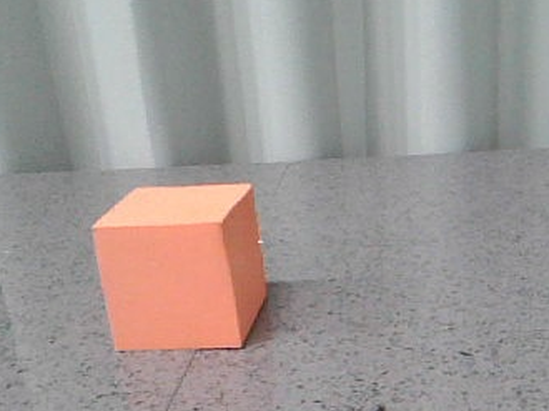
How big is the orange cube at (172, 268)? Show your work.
Real span ≈ 8.1 cm
Edge pixels: (98, 272), (263, 264)
Apparent span = √((263 - 98)² + (272 - 264)²) = 165 px
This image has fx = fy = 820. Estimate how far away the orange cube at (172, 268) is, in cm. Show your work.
Distance = focal length · real span / apparent span = 820 · 8.1 / 165 = 40.3 cm
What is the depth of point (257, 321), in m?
0.408
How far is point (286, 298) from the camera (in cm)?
43.1
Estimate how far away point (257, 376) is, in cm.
35.5
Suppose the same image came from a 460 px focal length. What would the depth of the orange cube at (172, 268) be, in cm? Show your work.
Distance = focal length · real span / apparent span = 460 · 8.1 / 165 = 22.6 cm
